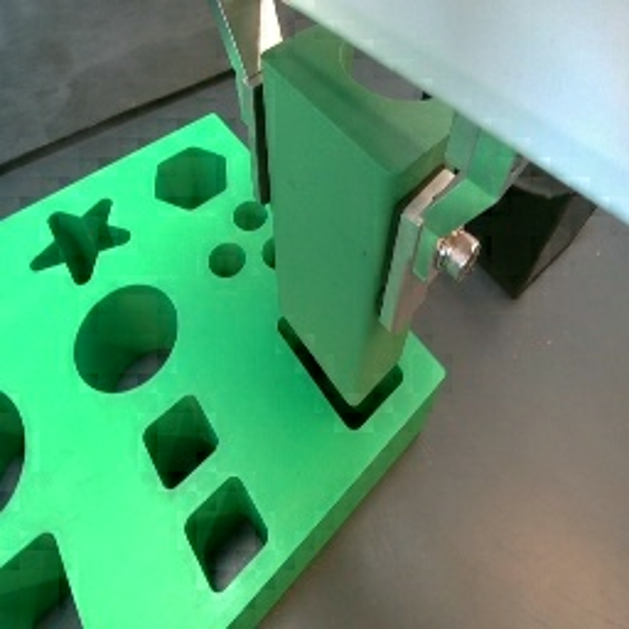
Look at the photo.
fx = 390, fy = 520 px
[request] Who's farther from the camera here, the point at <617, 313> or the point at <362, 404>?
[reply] the point at <617, 313>
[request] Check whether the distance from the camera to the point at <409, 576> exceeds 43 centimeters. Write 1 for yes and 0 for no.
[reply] 0
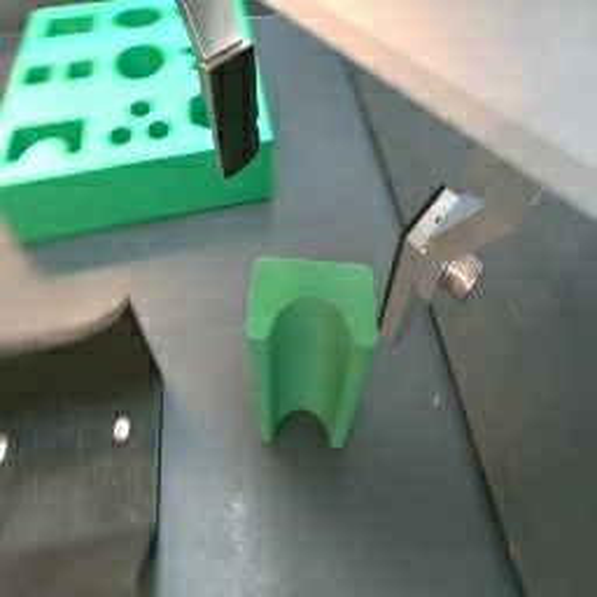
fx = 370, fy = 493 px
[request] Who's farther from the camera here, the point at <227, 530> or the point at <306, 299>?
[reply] the point at <227, 530>
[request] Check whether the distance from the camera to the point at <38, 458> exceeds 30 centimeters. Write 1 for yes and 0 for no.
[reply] 0
